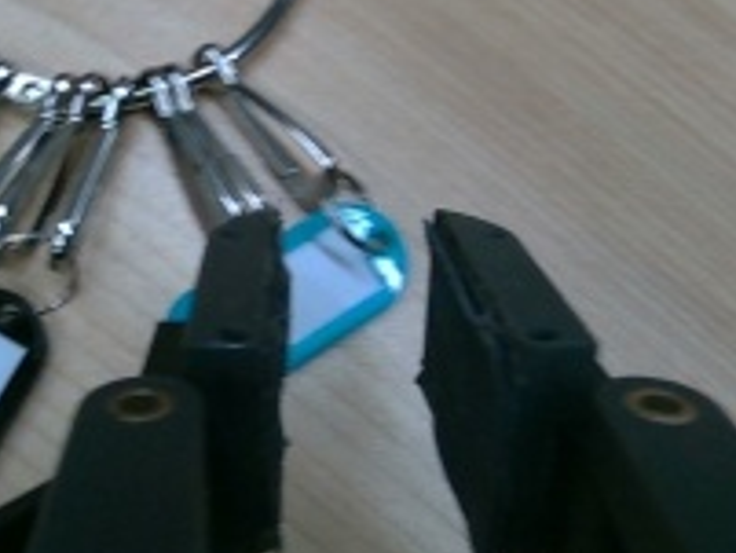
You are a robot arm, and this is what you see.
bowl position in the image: bowl not found
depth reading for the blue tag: 147 mm
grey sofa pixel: not in the image
